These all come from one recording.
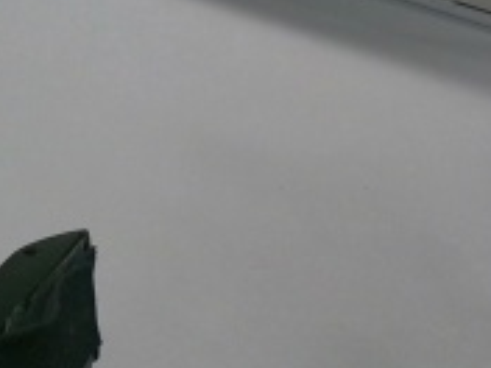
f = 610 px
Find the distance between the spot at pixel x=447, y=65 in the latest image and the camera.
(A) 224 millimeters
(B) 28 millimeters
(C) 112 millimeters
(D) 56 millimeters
(A)
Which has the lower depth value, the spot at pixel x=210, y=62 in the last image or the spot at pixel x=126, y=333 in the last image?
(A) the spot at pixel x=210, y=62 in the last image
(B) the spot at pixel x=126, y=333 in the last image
(B)
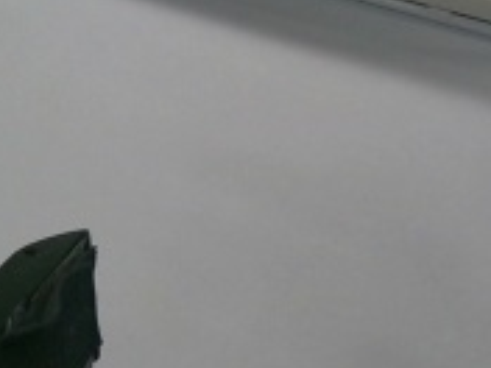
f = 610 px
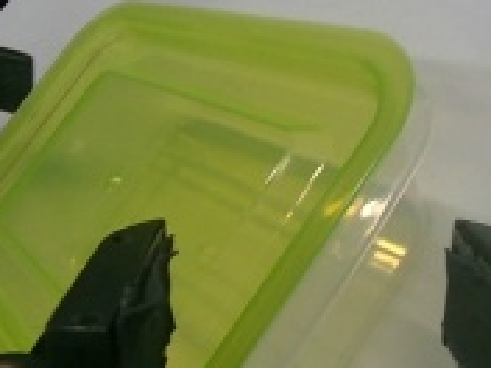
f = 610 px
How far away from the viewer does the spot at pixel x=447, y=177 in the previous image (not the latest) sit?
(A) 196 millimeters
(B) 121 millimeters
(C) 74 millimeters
(A)
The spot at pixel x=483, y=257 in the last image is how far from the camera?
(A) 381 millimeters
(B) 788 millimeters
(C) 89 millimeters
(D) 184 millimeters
(C)
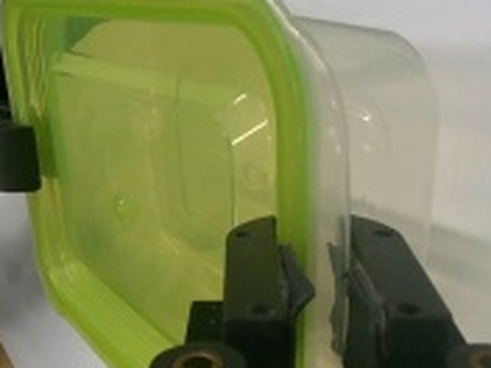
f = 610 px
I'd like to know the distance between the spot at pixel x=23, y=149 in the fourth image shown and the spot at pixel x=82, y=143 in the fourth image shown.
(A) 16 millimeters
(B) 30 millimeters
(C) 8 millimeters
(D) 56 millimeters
(B)
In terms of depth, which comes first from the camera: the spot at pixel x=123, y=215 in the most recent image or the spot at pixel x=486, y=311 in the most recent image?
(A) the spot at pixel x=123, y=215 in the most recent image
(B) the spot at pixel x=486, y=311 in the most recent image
(B)
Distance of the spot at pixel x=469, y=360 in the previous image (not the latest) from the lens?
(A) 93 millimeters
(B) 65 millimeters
(A)
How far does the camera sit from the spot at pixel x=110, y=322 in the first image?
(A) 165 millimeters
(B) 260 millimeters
(A)
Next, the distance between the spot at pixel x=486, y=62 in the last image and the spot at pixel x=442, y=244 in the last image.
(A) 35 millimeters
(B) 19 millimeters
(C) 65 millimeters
(C)
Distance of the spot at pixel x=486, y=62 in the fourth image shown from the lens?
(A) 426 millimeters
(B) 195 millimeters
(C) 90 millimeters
(B)
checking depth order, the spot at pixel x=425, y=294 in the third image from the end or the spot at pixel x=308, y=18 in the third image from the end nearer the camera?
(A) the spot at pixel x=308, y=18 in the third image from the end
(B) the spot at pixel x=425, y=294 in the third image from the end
(B)
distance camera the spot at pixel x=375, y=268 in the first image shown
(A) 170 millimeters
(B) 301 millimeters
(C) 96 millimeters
(A)
